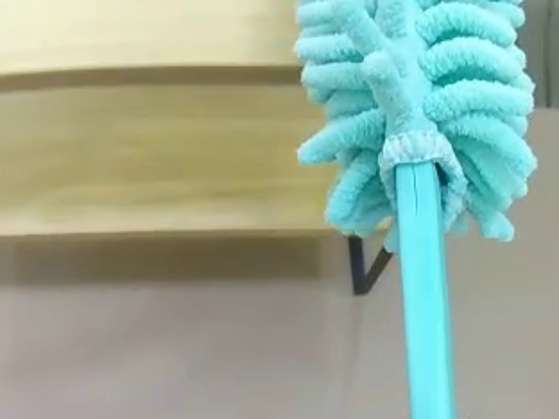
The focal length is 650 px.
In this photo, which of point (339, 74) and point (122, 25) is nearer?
point (339, 74)

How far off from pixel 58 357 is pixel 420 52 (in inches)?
18.85

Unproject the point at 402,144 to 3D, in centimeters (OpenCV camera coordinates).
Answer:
(2.5, -1.4, 13.3)

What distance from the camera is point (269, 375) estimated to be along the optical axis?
535 mm

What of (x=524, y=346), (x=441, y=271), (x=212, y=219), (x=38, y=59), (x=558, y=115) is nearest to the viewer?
(x=441, y=271)

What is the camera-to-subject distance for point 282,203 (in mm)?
420

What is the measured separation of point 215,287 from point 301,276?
0.076 meters

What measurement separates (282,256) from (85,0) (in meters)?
0.355

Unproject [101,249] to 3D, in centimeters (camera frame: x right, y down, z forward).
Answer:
(-16.1, 3.3, 57.1)

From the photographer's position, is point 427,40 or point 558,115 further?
point 558,115

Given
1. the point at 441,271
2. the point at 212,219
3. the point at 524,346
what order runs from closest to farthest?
the point at 441,271 → the point at 212,219 → the point at 524,346

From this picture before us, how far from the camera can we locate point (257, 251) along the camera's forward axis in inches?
22.72

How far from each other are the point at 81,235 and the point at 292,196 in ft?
0.457

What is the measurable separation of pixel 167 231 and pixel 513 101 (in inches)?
11.98

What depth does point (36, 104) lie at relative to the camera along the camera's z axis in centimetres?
44.0

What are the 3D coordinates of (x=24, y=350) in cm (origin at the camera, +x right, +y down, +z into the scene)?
(-22.6, 11.5, 53.1)

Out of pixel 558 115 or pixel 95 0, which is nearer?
pixel 95 0

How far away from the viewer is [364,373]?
0.539 metres

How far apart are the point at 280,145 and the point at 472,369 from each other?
10.69 inches

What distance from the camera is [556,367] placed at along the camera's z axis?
1.797ft

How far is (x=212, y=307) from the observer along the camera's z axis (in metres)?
0.555

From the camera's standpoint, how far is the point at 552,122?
0.653 m

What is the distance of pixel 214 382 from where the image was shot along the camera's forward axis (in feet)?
1.741
